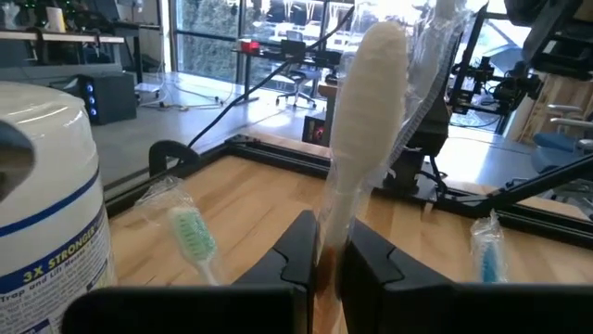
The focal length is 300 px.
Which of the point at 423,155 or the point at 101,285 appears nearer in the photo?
the point at 101,285

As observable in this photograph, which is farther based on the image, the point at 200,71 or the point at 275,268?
the point at 200,71

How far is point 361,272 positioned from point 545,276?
47.8 centimetres

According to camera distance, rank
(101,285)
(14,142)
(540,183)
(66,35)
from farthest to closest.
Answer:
(66,35) > (540,183) > (101,285) > (14,142)

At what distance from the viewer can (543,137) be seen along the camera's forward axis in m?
2.456

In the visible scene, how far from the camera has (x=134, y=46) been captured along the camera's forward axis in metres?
3.660

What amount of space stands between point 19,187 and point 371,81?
0.122 metres

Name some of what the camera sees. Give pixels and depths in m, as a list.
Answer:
- wrapped white toothbrush [366, 103]: 0.075 m

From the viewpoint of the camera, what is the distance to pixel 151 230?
39.3 cm

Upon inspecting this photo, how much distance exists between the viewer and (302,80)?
14.447 ft

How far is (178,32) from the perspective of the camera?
479.4 cm

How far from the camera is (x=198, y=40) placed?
473.0 centimetres

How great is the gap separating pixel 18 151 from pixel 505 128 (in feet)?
15.412

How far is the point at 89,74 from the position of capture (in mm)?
3108

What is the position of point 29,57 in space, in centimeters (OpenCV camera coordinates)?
(-261.9, -108.7, 288.9)

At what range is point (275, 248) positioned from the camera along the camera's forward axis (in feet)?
0.245

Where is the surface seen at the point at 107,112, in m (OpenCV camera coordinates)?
(-2.022, -0.606, 3.157)

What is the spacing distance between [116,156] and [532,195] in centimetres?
275.2
